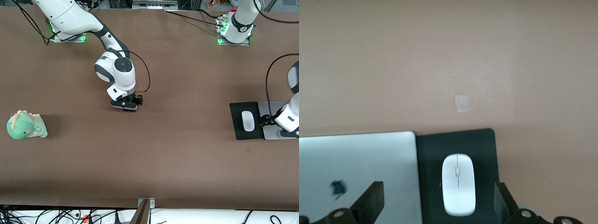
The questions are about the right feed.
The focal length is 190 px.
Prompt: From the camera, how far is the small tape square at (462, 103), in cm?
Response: 34.5

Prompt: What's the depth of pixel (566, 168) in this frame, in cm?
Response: 33.6

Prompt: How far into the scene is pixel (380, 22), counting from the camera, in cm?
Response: 35.0

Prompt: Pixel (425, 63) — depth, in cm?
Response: 34.7

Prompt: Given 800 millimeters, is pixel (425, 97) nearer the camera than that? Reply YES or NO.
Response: YES.

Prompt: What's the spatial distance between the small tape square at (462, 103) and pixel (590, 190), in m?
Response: 0.284

